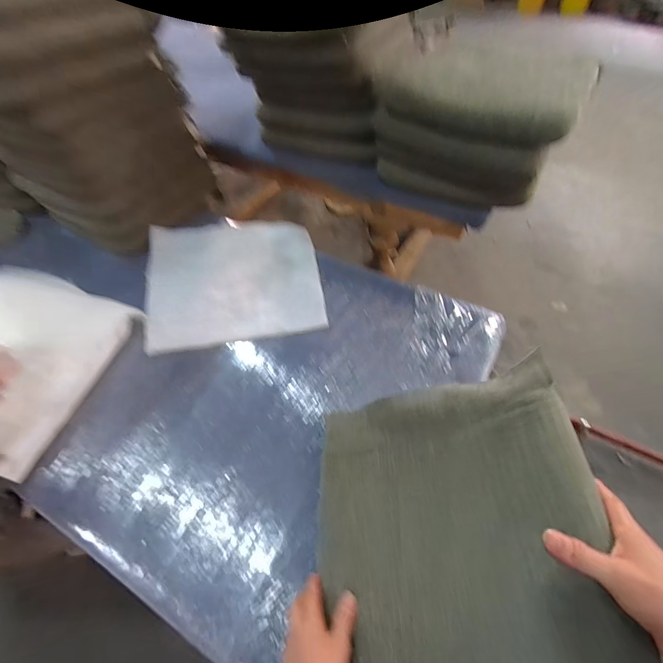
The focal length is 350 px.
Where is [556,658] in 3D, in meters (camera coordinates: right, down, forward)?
(0.218, 0.318, 0.339)

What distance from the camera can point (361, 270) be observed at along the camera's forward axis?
40.34 inches

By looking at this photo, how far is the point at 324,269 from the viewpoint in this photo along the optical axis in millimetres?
1010

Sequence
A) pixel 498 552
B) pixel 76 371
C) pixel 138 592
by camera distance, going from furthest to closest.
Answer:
pixel 76 371 > pixel 138 592 > pixel 498 552

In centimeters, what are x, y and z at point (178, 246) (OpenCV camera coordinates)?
(-47.5, -26.5, 108.7)

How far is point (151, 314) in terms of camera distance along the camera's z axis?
92.2 cm

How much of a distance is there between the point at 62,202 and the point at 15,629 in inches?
53.60

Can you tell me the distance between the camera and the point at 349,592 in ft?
1.69

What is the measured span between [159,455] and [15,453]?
0.28 meters

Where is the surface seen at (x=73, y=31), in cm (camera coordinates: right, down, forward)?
(-53.0, -61.5, 71.6)

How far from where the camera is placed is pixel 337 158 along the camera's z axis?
3.630 feet

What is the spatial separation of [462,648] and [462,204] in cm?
94.6

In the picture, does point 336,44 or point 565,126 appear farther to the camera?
point 336,44

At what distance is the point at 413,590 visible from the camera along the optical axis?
0.46m

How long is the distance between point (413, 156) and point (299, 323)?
54.6 centimetres

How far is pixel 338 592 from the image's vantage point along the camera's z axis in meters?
0.53

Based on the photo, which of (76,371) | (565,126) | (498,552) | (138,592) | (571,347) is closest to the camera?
(498,552)

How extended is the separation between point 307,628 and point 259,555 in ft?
0.59

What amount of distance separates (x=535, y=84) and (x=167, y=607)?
4.087 feet

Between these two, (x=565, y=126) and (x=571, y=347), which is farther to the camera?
(x=571, y=347)

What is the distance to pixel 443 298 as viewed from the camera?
0.95m

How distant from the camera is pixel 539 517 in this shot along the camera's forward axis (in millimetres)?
396
